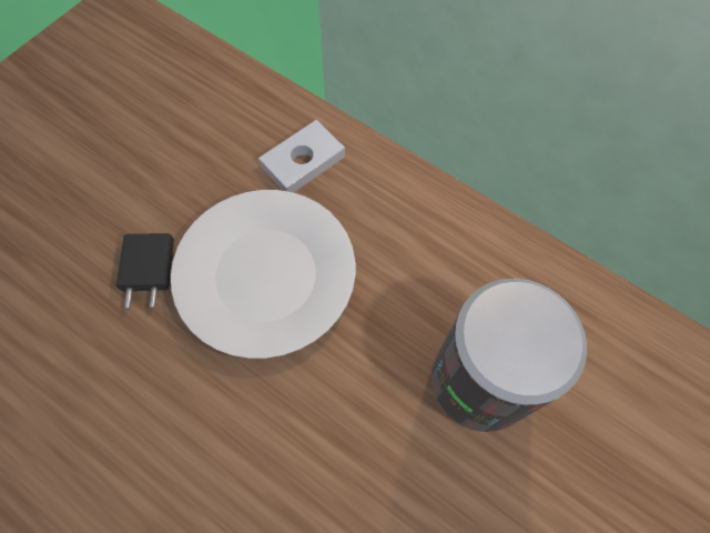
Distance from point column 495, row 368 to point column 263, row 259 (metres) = 0.216
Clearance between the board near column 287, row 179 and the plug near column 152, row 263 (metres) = 0.097
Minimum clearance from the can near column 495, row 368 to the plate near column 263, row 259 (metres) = 0.076
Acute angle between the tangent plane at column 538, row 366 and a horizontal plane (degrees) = 0
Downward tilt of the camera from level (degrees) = 66
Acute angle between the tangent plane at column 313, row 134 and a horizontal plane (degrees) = 0
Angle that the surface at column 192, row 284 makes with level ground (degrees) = 17
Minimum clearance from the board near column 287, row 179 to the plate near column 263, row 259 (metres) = 0.005
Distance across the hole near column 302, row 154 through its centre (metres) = 0.020
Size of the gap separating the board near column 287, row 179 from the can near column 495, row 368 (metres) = 0.180
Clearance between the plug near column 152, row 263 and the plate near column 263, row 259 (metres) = 0.006
